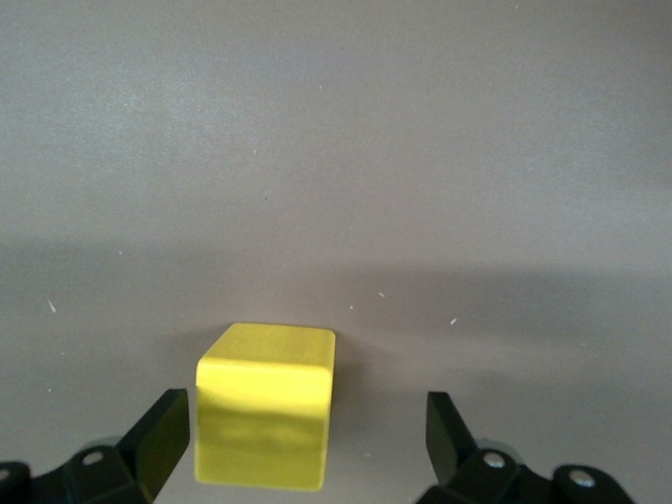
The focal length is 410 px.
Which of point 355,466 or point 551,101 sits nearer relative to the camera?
point 551,101

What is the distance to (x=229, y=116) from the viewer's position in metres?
0.181

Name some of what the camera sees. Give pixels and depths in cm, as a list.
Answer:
- block [265, 421]: 14.8 cm

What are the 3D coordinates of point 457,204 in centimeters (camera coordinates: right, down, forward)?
(5.4, -2.3, 18.6)

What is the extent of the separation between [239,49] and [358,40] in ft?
0.171

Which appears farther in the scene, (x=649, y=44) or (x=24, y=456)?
(x=24, y=456)

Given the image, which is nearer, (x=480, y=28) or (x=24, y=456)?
(x=480, y=28)

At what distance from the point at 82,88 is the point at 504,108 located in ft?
0.618

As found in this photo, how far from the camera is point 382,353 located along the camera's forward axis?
0.641 ft

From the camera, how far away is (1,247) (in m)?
0.189

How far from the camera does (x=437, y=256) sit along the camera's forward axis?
189mm

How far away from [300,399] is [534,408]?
0.407 feet

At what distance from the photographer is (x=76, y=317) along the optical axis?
193 mm

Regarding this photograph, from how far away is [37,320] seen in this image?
0.635ft

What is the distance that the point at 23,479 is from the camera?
0.325 ft

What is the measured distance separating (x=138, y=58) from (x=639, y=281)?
252mm

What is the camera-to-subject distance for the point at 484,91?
0.179 m

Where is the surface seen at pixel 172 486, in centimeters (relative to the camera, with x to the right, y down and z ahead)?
(-8.5, 11.9, 20.6)
